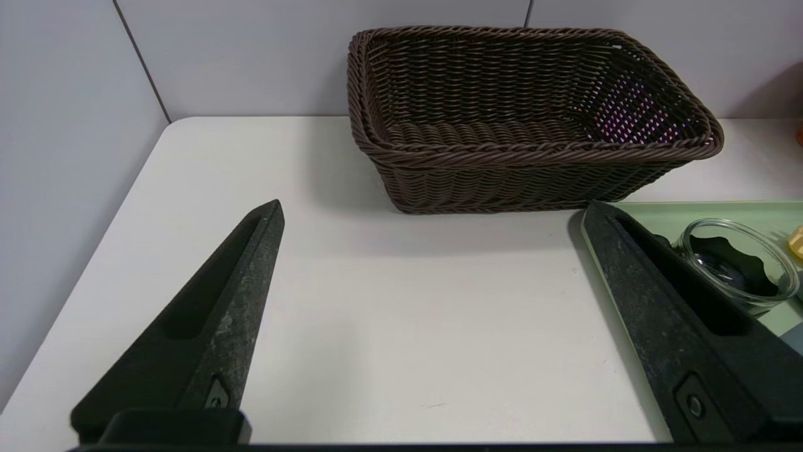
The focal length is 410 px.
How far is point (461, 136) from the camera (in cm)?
45.0
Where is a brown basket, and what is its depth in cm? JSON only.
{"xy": [514, 118], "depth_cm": 47.2}
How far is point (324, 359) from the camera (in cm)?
29.0
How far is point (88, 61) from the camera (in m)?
0.350
